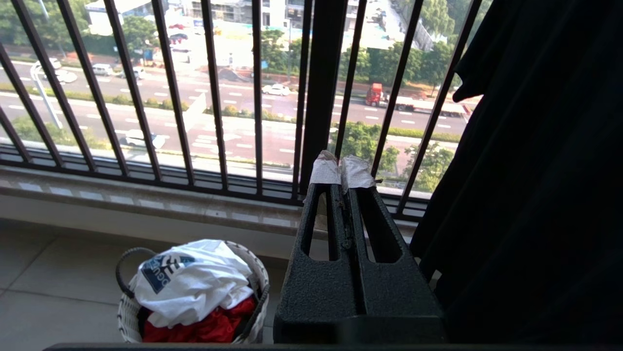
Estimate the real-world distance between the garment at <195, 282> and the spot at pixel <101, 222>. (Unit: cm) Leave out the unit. 73.2
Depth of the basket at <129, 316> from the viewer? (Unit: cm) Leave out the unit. 81.8
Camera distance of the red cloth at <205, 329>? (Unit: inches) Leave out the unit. 29.6
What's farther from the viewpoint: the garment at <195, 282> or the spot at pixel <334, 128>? spot at pixel <334, 128>
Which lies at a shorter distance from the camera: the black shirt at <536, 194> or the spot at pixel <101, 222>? black shirt at <536, 194>
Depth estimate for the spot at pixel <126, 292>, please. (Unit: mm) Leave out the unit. 838
